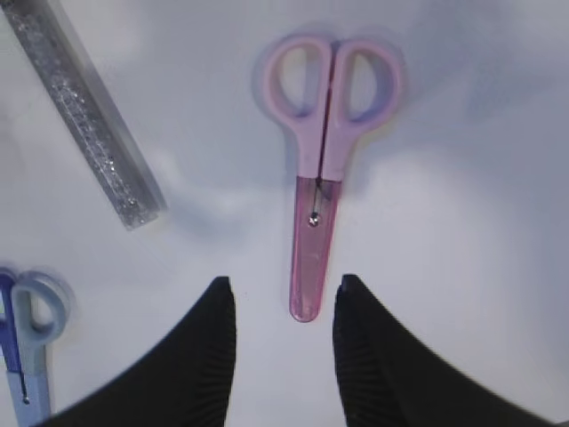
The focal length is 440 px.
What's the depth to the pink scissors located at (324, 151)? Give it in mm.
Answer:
That's 173 mm.
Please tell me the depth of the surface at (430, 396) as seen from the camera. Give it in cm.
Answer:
6.6 cm or so.
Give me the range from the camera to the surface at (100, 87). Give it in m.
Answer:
Depth: 0.183 m.
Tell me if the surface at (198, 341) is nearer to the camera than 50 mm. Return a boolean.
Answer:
False
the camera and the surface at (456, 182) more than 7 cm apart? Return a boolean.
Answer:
True
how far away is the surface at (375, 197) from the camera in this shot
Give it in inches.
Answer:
Close to 7.1 in.
